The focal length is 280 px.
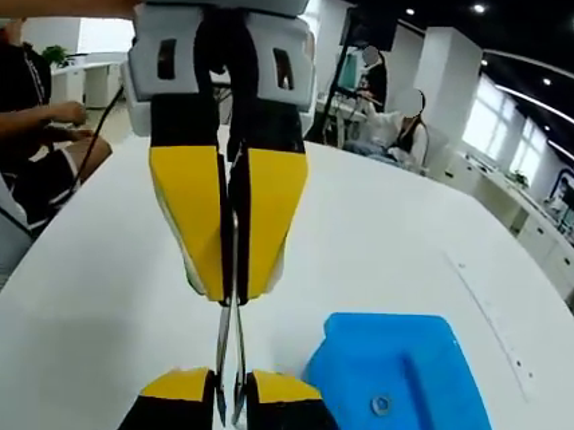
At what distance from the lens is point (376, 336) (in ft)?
0.639

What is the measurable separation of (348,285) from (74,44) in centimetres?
494.6

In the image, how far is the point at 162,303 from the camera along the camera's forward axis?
0.663ft

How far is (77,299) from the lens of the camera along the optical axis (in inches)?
6.78

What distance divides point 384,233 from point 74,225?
0.420m

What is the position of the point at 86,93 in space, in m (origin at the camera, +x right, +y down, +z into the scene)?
(-2.643, -1.810, 2.953)

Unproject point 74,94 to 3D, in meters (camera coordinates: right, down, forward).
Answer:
(-2.341, -1.505, 2.390)

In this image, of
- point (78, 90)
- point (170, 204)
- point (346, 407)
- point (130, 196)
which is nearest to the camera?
point (170, 204)

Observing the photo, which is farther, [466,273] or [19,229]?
[466,273]

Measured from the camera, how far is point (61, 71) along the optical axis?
205.1 centimetres

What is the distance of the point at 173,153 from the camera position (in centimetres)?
7.8

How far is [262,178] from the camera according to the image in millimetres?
87

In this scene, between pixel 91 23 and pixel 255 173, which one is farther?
pixel 91 23

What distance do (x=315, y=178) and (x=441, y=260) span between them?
0.272 metres

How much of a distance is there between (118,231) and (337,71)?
1894 millimetres

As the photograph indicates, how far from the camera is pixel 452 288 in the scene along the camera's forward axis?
1.164 feet

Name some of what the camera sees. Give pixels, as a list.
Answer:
- person [2, 90]

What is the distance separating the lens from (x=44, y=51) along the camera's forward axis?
6.732ft
